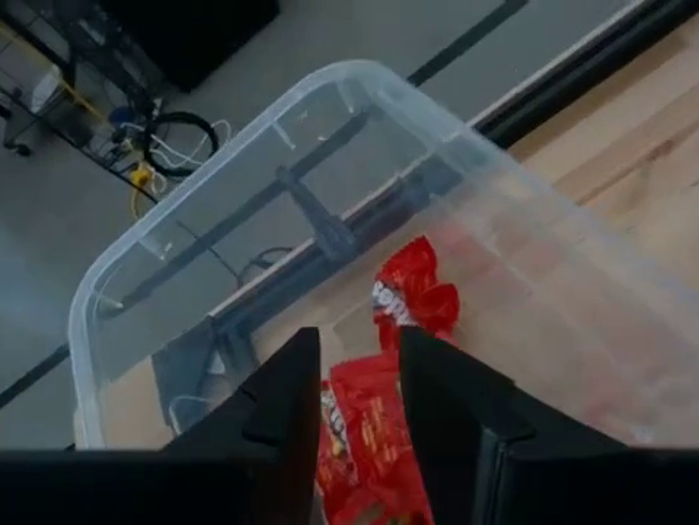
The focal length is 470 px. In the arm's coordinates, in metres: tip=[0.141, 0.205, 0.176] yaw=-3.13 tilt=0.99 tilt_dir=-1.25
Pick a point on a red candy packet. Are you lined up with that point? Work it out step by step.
Red candy packet: pixel (415, 301)
Spot straight below the gripper: (477, 471)
Offset right in the picture ≈ -0.012 m
Offset up in the picture ≈ 0.082 m
Picture right, in the arm's axes = (cos(yaw), sin(yaw)) = (cos(-3.13), sin(-3.13)) = (-1.000, -0.012)
Picture up, in the arm's axes = (-sin(yaw), cos(yaw)) = (0.012, -1.000)
Move = offset right × picture right + offset up × picture up = -0.012 × (-1.000, -0.012) + 0.082 × (0.012, -1.000) = (0.013, -0.082) m
Goal = tip + move = (0.141, 0.205) + (0.013, -0.082) = (0.154, 0.123) m
Distance to move = √(0.013² + (-0.082)²) = 0.083 m
Lined up (within 0.02 m)? 0.083 ≥ 0.02, so no
